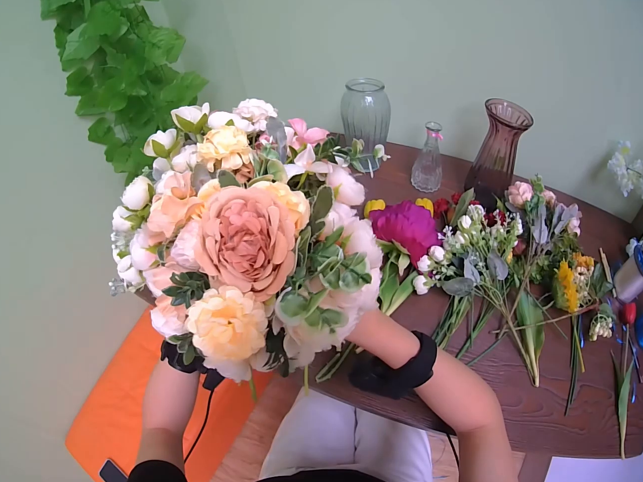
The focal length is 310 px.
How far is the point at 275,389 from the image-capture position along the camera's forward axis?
3.470 ft

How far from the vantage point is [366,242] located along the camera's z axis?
18.9 centimetres

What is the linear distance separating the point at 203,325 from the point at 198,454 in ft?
2.941

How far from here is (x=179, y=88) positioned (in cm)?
60.6

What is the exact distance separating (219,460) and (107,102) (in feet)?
3.941

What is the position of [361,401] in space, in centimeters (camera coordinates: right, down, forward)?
(6.2, 22.1, 38.2)

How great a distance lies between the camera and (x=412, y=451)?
1.552 feet

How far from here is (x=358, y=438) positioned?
0.545 m

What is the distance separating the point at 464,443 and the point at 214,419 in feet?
2.447

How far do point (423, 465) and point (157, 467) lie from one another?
0.483m

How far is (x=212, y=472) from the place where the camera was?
2.812 feet

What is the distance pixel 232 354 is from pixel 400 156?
668 millimetres

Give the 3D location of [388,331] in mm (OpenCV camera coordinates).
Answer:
(63, 82, 267)

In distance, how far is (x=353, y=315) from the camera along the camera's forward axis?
224 millimetres

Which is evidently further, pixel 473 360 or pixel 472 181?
pixel 472 181

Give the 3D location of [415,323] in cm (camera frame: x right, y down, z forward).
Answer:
(14.5, 12.4, 44.0)

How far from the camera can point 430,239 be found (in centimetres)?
46.7

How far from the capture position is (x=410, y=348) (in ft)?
0.875

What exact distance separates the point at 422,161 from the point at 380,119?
11.9 centimetres
